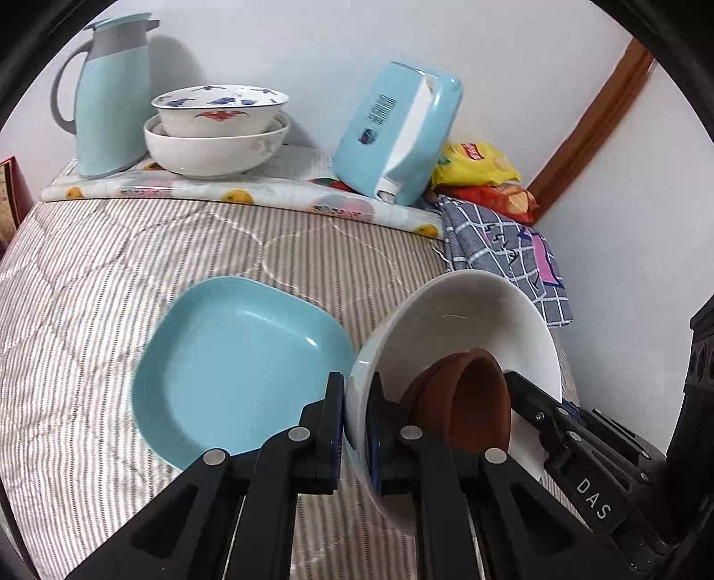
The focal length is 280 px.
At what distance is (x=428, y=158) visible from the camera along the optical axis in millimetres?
255

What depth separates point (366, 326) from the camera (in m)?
0.26

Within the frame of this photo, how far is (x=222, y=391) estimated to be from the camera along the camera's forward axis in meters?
0.17

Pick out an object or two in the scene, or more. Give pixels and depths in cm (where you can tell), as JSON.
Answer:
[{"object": "folded checked cloth", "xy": [509, 254], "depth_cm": 36.3}, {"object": "fruit-print mat", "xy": [250, 192], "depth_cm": 27.3}, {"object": "blue thermos jug", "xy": [107, 94]}, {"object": "light blue plate", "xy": [232, 362], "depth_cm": 18.7}, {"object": "large white bowl", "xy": [469, 317], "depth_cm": 13.9}]

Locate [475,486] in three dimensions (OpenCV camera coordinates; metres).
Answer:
(0.036, 0.051, 0.063)

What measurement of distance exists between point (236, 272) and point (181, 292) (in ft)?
0.18

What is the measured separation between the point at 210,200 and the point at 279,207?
84 mm

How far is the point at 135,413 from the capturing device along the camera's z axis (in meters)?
0.12

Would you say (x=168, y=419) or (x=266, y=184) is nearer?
(x=168, y=419)

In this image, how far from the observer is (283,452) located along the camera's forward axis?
69 millimetres

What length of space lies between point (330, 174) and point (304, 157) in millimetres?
58

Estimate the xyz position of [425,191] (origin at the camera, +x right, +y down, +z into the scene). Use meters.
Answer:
(0.121, -0.198, 0.413)

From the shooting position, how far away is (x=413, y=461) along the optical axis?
0.230ft

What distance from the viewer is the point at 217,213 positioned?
0.881 ft

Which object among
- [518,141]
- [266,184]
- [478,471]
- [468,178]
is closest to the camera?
[478,471]

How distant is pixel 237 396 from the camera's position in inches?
7.02

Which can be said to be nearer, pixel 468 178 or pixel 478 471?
pixel 478 471

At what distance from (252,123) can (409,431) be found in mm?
318
